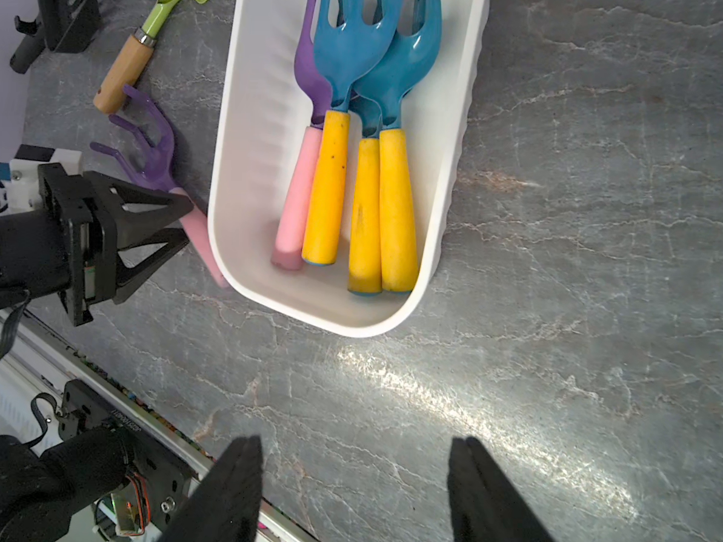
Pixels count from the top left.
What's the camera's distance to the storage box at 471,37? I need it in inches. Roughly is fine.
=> 8
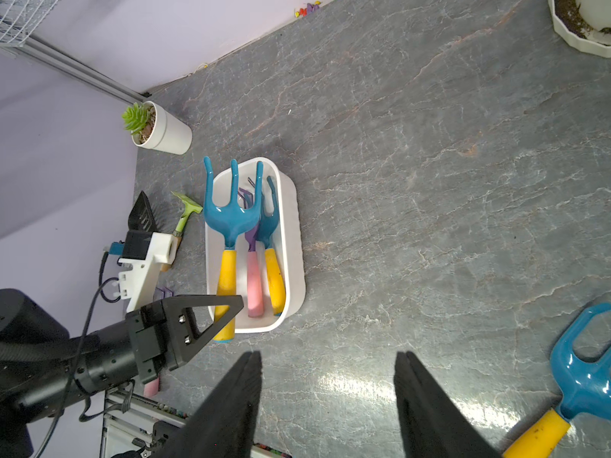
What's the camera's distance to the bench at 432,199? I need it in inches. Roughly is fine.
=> 13
